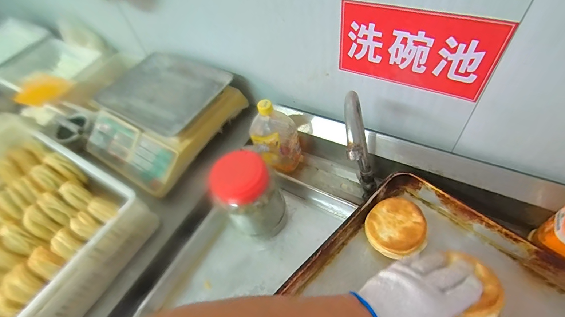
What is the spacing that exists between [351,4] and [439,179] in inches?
14.93

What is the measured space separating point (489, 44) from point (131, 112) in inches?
32.45

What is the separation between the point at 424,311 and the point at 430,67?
385 mm

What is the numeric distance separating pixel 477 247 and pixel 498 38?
1.157 ft

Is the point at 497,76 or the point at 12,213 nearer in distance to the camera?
the point at 497,76

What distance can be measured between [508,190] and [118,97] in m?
0.998

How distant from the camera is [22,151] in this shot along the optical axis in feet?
2.421

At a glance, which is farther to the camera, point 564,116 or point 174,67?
point 174,67

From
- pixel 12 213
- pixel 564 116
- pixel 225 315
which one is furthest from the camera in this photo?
pixel 12 213

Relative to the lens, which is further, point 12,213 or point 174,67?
point 174,67

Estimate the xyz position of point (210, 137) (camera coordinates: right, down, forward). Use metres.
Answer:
(-0.194, -0.057, 0.769)

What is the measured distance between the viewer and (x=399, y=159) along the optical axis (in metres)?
0.601

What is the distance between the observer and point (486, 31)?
1.358 feet

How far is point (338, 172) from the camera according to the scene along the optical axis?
717mm

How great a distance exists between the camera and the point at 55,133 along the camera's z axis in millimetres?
893

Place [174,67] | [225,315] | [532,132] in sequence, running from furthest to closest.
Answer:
[174,67] > [532,132] > [225,315]

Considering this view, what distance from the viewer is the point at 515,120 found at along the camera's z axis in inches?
19.07

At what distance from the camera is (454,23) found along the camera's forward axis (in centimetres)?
42.8

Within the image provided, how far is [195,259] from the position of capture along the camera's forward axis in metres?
0.634

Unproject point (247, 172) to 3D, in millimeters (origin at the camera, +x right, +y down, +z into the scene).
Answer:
(-67, 27, 536)

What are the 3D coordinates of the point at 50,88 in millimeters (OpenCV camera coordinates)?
(-801, -242, 982)

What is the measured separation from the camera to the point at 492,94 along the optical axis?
47.2 cm

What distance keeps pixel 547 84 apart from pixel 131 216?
755mm
